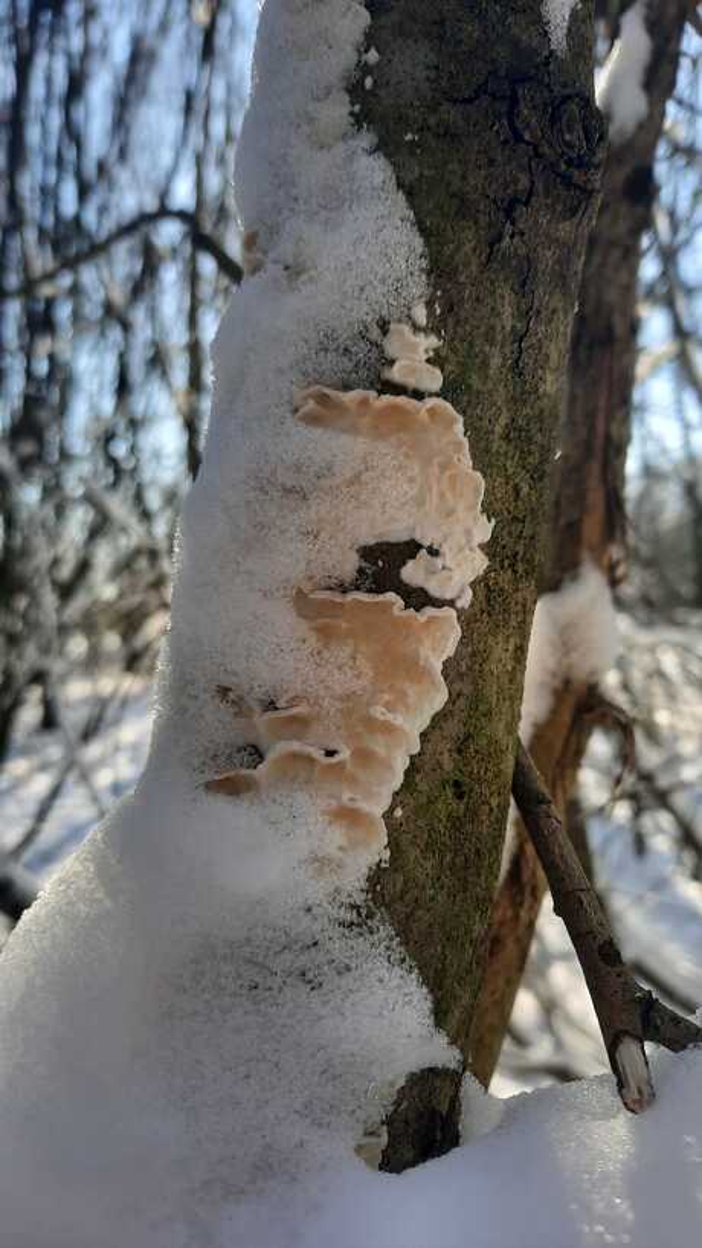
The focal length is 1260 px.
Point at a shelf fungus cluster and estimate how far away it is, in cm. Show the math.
Position in the image: (377, 623)
Edge pixels: (341, 847), (437, 344)
Span in the image = sqrt((437 - 341)**2 + (847 - 344)**2) = 512 px
Real span ~ 15.0 cm
Depth = focal length * real span / span in the image = 1260 * 15.0 / 512 = 36.9 cm
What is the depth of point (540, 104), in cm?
38.6
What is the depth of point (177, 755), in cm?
37.9
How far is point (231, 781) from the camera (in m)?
0.368
